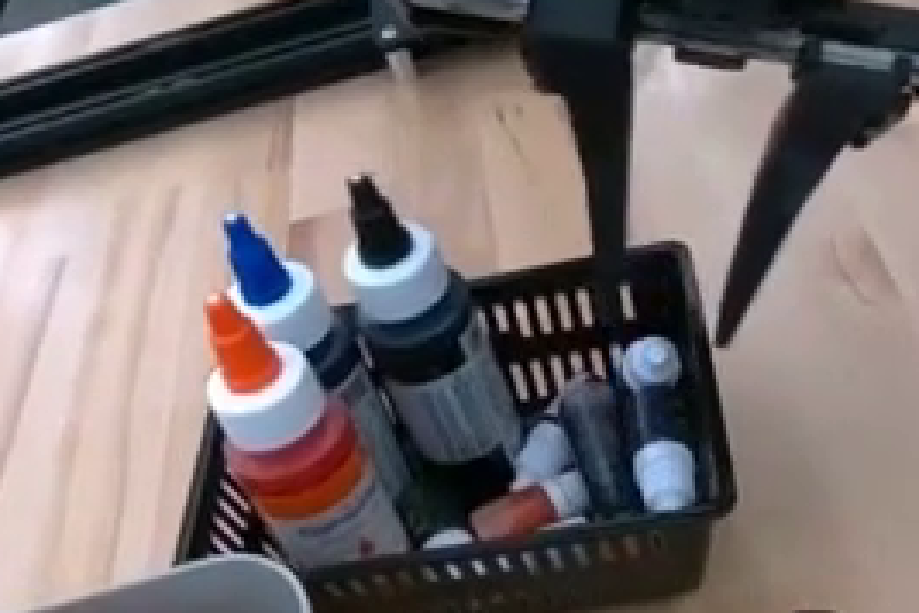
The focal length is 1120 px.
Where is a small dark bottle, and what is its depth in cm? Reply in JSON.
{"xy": [421, 328], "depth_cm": 31.5}
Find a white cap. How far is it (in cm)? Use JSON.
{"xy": [270, 414], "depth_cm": 28.2}
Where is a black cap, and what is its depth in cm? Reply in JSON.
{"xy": [383, 242], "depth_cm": 30.3}
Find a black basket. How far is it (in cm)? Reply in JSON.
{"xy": [590, 566], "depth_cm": 30.5}
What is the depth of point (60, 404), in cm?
45.5
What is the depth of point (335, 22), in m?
0.607
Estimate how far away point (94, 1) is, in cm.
219.0
